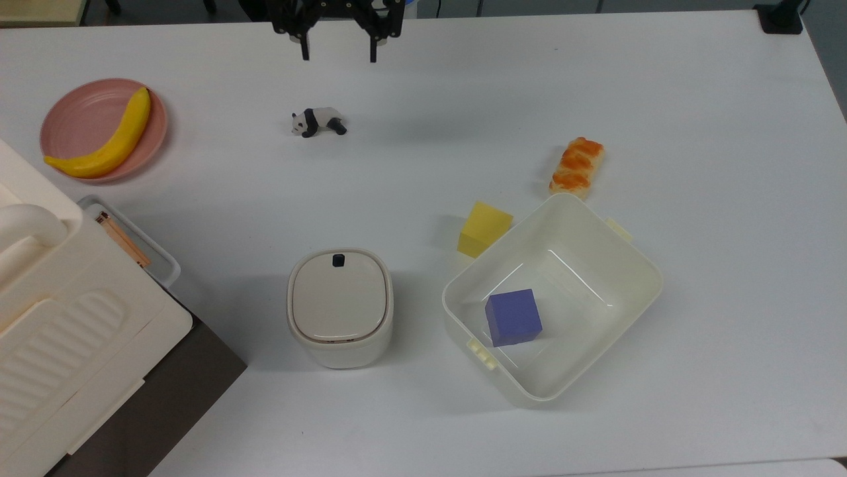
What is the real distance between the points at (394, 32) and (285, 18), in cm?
11.8
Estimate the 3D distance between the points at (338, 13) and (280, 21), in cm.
6.2
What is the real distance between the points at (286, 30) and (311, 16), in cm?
3.9
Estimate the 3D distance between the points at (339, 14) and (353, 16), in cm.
1.6
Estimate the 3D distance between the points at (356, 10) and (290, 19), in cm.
8.4
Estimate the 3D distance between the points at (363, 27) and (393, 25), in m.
0.03
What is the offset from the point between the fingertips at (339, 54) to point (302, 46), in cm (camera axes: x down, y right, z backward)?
0.0, -3.7, 3.1
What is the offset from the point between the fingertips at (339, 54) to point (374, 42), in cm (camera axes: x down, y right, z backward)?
-0.6, 4.4, 2.5
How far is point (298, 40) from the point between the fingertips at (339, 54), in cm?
5.2
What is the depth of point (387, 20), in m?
0.65
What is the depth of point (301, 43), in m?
0.66
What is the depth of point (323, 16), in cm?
62.3
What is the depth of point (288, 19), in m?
0.64
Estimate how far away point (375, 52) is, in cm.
68.0
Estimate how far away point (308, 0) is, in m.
0.60
